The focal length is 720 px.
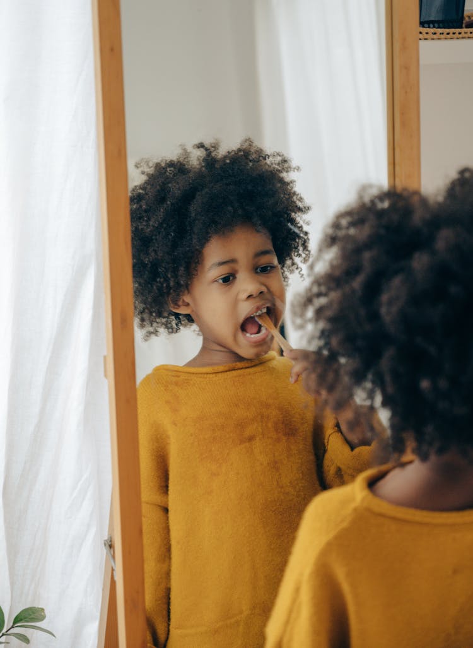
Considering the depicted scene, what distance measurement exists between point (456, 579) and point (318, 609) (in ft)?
0.45

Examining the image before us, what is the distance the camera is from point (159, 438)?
1064 mm

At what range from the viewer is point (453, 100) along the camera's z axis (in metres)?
1.95

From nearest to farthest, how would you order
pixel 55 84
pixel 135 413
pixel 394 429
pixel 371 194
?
pixel 394 429
pixel 371 194
pixel 135 413
pixel 55 84

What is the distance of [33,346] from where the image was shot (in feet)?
4.42

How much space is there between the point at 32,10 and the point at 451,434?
1.09 metres

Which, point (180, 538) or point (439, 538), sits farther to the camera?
point (180, 538)

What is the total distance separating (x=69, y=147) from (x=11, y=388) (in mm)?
461

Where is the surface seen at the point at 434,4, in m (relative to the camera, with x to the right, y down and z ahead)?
(0.44, -0.71, 1.58)

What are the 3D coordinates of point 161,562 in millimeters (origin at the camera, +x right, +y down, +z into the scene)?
(-112, 357, 1071)

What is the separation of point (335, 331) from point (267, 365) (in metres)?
0.42

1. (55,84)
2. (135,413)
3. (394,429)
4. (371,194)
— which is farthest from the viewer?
(55,84)

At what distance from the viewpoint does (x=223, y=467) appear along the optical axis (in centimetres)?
105

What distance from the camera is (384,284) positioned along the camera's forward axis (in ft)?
2.17

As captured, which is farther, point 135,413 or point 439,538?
point 135,413

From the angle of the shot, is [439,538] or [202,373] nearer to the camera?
[439,538]

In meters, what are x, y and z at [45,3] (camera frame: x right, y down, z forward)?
(-0.34, -0.58, 1.29)

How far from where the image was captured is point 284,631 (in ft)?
2.42

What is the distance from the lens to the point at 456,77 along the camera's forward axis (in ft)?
6.40

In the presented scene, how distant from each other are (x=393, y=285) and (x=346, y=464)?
51cm

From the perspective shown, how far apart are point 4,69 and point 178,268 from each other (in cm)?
56

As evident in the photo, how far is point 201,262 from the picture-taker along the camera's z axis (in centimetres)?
106

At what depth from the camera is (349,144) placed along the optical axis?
1.17m
